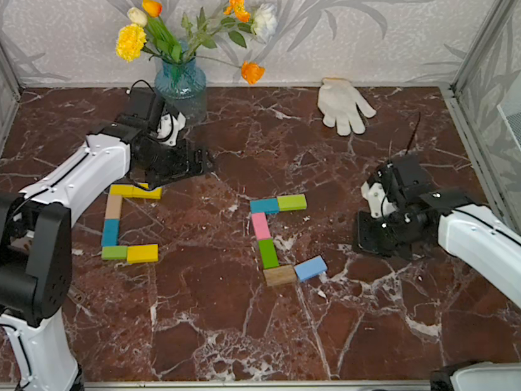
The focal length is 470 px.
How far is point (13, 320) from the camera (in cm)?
52.6
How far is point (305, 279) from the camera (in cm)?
90.4
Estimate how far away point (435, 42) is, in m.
1.179
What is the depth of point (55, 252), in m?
0.493
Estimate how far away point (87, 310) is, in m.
0.868
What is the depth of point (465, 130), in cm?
118.4
